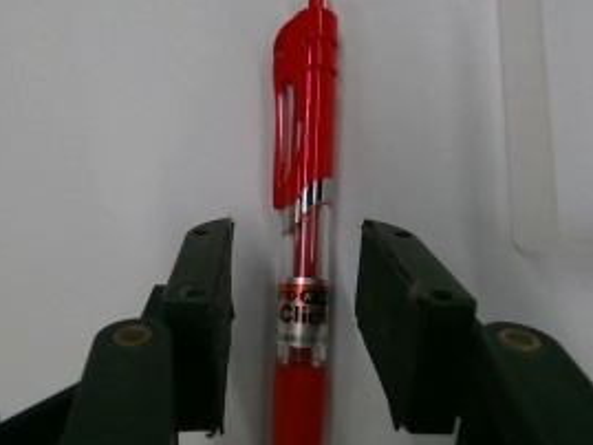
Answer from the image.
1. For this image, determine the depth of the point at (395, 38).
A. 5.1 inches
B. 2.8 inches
A.
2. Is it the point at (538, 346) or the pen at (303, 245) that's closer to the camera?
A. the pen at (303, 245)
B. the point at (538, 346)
B.
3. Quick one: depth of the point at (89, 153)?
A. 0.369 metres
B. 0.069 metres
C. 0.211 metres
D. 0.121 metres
D.
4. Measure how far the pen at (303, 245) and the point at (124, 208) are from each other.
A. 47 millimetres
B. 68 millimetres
A.
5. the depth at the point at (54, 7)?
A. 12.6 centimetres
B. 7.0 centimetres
A.
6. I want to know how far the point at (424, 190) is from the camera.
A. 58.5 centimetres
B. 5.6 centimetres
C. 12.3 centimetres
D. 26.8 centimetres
C.
